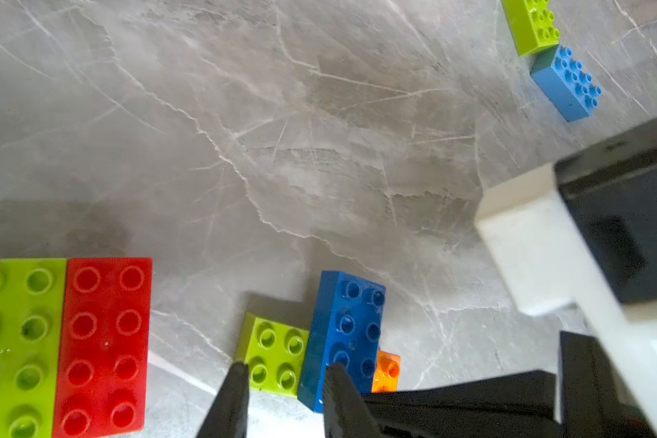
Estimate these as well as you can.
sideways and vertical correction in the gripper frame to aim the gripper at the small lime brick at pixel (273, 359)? Go 0.6 cm left and 6.7 cm down.
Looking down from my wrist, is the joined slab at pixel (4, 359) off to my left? Yes.
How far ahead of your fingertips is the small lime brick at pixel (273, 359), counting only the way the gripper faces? About 6.1 cm.
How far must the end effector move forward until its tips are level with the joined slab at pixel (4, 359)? Close to 2.2 cm.
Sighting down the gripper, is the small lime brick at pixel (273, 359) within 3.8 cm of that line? No.
